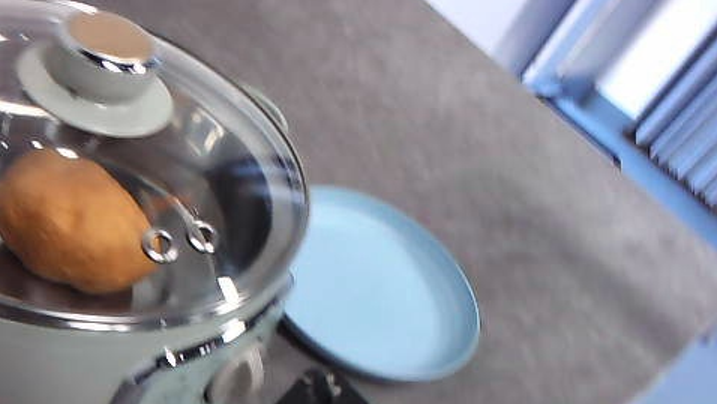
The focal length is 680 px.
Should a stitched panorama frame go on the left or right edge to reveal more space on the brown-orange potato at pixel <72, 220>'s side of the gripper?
Left

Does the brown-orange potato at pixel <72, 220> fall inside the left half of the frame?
Yes

